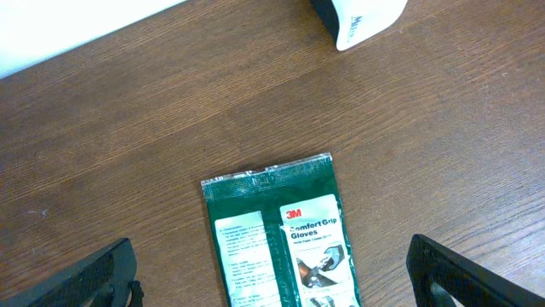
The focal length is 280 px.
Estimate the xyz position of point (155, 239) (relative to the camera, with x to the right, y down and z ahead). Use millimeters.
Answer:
(-129, 93, 301)

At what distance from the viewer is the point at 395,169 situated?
312 millimetres

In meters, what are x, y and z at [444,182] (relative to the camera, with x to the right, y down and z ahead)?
(0.192, 0.031, 0.309)

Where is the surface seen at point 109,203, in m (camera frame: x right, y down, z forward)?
(-0.183, 0.055, 0.306)

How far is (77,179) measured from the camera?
310mm

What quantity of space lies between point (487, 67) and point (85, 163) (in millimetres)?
486

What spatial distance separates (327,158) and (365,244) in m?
0.102

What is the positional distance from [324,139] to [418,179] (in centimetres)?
11.5

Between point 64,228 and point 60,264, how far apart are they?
0.038 meters

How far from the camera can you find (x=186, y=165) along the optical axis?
1.025ft

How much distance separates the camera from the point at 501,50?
1.090ft

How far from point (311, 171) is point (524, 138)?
25.2 cm

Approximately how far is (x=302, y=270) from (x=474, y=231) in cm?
19.6

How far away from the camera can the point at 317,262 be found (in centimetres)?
28.4

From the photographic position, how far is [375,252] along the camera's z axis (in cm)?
29.8

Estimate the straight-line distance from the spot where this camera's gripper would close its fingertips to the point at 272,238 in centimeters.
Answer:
19.8

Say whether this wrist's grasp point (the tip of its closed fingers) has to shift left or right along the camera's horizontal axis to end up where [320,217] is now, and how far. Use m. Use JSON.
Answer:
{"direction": "right", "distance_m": 0.050}

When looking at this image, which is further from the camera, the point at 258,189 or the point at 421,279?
the point at 258,189

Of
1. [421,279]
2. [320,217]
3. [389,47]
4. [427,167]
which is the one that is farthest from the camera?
[389,47]

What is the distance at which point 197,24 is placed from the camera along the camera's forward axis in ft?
1.105

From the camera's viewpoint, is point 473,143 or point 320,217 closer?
point 320,217

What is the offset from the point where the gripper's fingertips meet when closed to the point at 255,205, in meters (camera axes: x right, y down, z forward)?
(-0.018, 0.021, 0.197)

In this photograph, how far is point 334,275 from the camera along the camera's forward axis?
28.3 cm

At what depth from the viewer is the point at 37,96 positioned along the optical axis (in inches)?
12.75

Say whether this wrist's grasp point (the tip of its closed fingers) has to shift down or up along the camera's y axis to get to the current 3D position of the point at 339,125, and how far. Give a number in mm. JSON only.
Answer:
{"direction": "up", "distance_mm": 66}

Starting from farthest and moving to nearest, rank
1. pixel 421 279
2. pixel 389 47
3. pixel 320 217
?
pixel 389 47
pixel 320 217
pixel 421 279

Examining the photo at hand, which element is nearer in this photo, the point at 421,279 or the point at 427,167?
the point at 421,279
